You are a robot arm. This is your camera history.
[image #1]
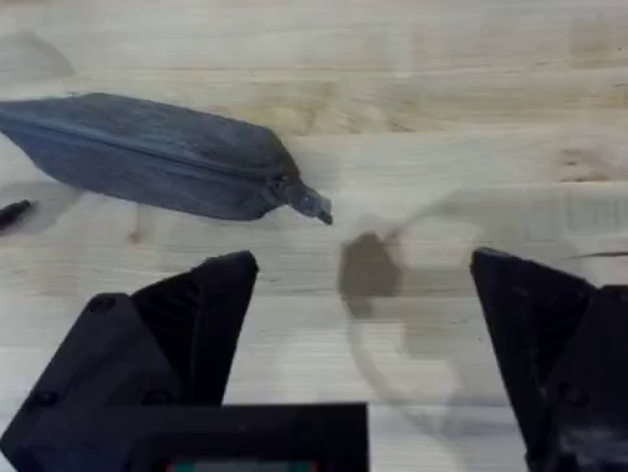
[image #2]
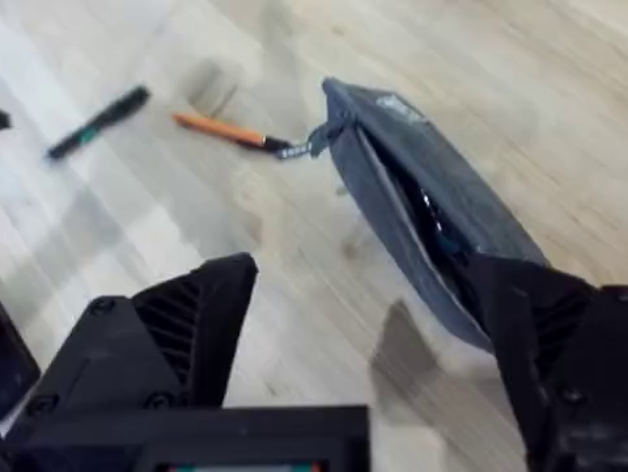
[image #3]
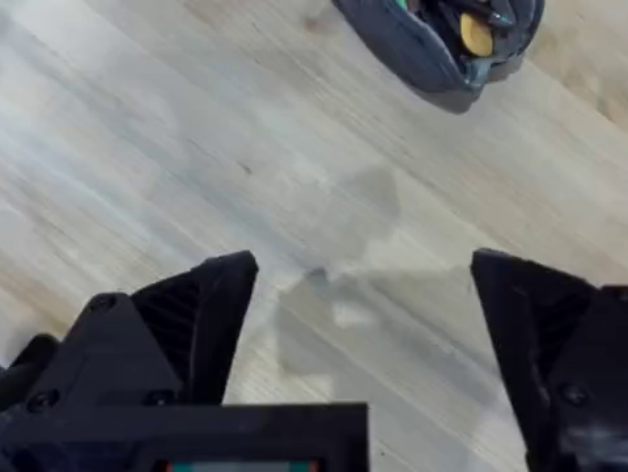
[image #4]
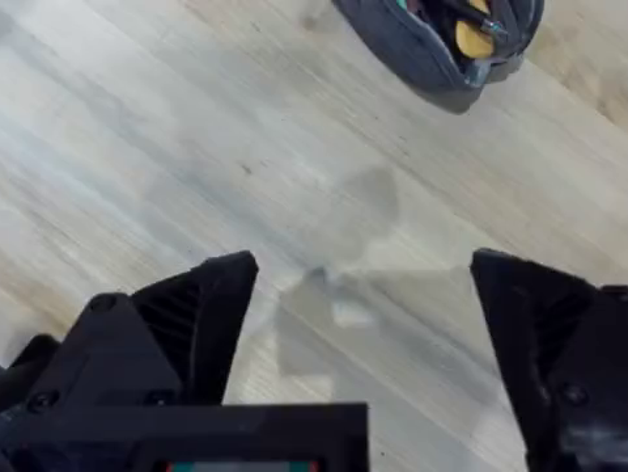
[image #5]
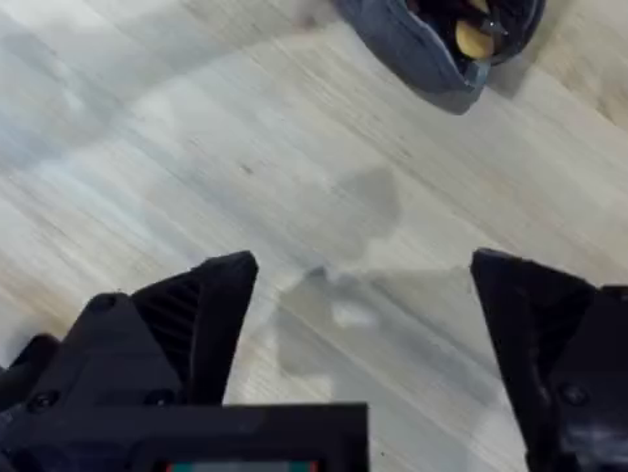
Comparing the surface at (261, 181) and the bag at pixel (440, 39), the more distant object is the surface at (261, 181).
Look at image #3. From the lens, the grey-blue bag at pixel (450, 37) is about 349 mm away.
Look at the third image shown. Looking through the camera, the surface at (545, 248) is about 371 mm away.
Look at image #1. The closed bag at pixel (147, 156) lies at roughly 339 mm from the camera.
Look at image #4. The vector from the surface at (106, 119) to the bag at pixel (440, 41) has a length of 269 mm.
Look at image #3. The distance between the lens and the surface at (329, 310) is 383 mm.
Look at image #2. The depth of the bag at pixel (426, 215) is 292 mm.
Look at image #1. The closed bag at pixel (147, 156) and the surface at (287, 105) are 131 mm apart.
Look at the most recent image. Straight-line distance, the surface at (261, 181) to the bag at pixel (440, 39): 172 mm.
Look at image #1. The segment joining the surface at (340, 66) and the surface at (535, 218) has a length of 205 mm.
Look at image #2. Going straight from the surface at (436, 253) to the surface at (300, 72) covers 241 mm.
